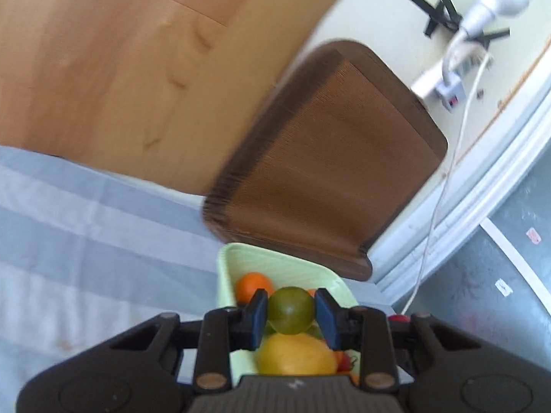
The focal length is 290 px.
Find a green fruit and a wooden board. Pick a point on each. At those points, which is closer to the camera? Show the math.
Green fruit: pixel (291, 312), depth ≈ 14.4 cm
Wooden board: pixel (104, 70), depth ≈ 22.2 cm
Depths: 14.4 < 22.2
Answer: green fruit
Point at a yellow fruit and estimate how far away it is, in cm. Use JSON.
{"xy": [283, 353], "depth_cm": 19.8}
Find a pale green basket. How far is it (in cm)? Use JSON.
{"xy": [238, 259], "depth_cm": 27.1}
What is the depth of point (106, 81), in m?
0.231
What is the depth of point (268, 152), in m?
0.363
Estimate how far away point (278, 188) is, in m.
0.412
